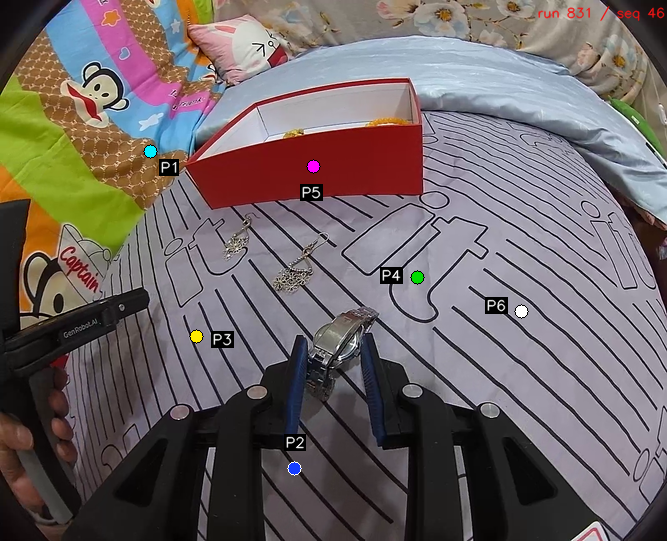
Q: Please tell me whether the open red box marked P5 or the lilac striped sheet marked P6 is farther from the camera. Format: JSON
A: {"answer": "open red box"}
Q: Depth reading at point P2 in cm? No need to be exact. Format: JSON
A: {"answer_cm": 11}
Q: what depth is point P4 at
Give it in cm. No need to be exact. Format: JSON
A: {"answer_cm": 16}
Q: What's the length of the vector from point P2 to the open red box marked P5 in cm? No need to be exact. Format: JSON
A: {"answer_cm": 22}
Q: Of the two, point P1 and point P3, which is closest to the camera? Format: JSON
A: {"answer": "point P3"}
